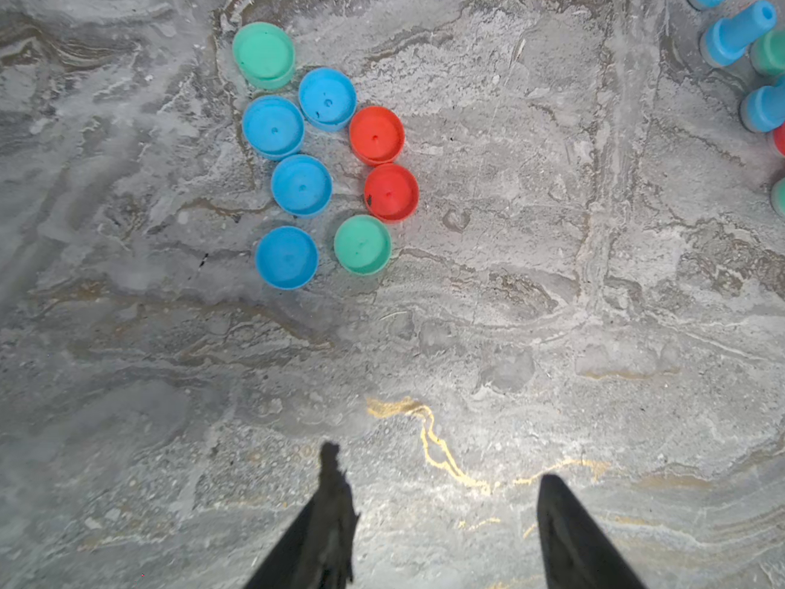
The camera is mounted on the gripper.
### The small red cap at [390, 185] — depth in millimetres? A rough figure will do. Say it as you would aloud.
one hundred ninety-six millimetres

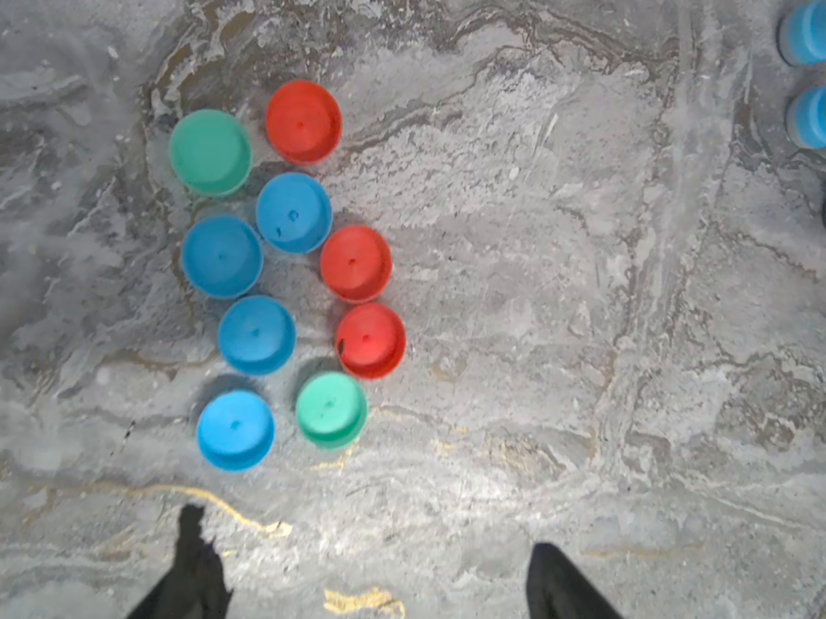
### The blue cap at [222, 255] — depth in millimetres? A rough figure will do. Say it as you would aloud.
one hundred sixty-eight millimetres

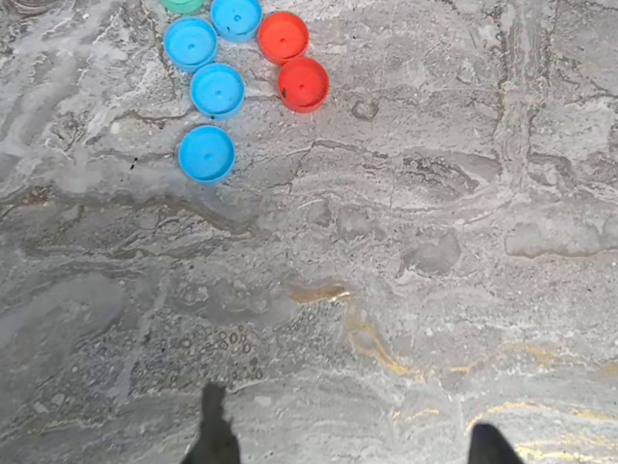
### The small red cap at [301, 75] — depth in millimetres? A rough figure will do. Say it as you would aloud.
two hundred fifty-seven millimetres

